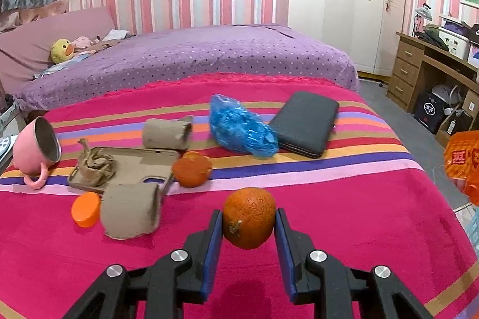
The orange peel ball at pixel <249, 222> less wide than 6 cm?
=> yes
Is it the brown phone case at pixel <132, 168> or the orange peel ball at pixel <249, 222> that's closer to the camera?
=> the orange peel ball
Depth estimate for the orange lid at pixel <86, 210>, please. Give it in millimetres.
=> approximately 169 mm
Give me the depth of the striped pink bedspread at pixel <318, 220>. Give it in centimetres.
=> approximately 18.3 cm
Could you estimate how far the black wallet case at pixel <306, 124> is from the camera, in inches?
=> approximately 11.0 in
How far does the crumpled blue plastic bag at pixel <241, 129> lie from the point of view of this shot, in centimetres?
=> approximately 23.6 cm
